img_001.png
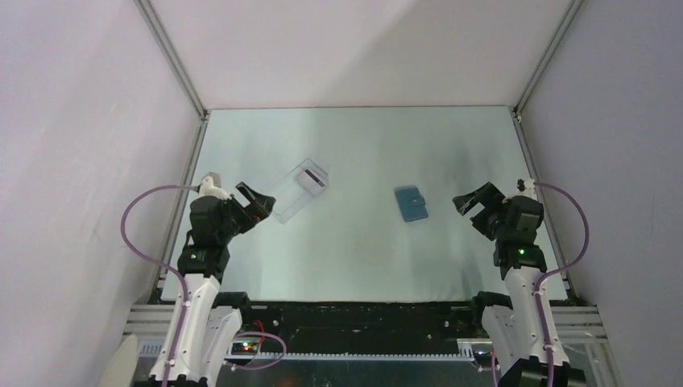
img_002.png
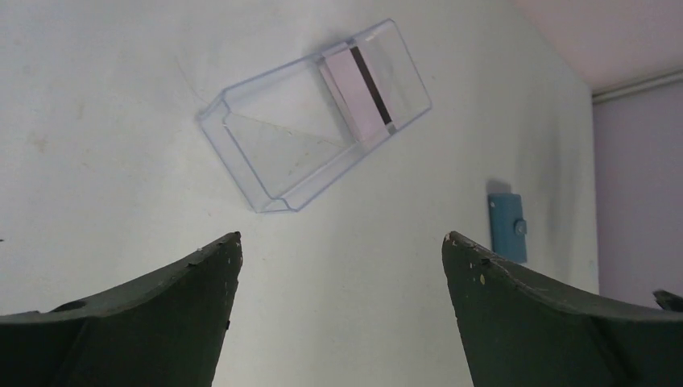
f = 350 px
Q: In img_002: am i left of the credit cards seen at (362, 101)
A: Yes
